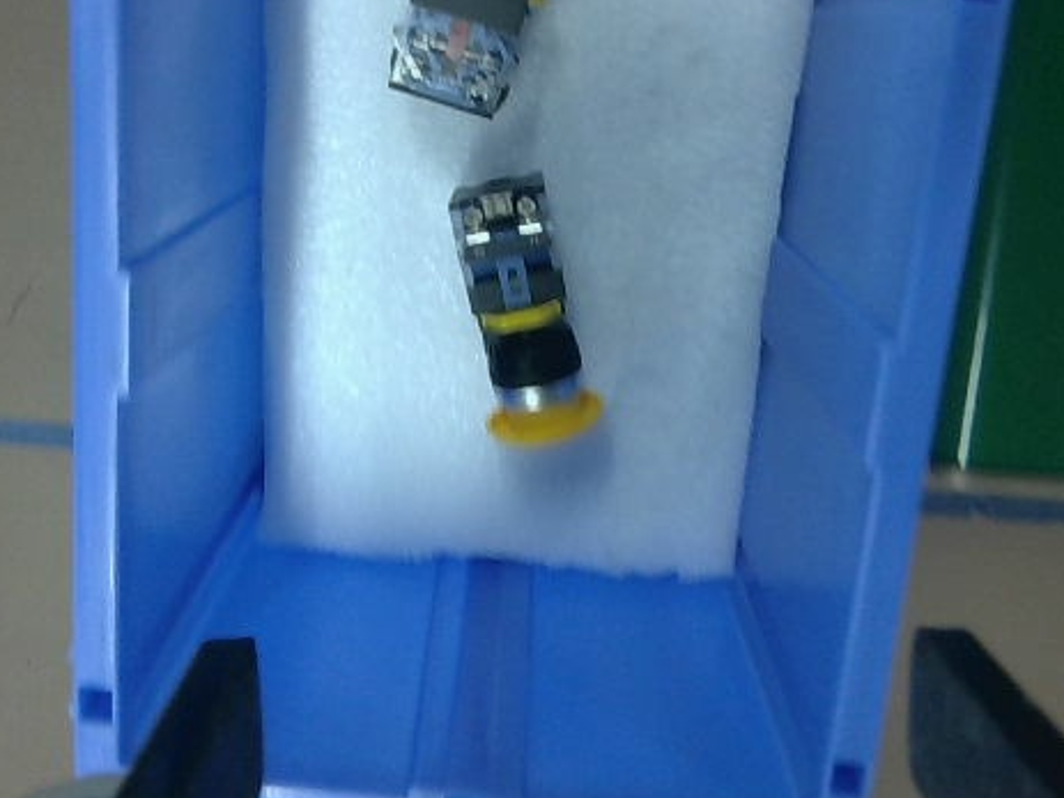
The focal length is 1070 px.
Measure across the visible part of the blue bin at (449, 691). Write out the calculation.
True size ≈ 19.8 cm
Opposite edges: (76, 271), (959, 271)
Size in the image = 959 - 76 = 883 px
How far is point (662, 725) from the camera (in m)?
0.300
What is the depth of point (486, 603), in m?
0.353
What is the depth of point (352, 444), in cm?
36.4
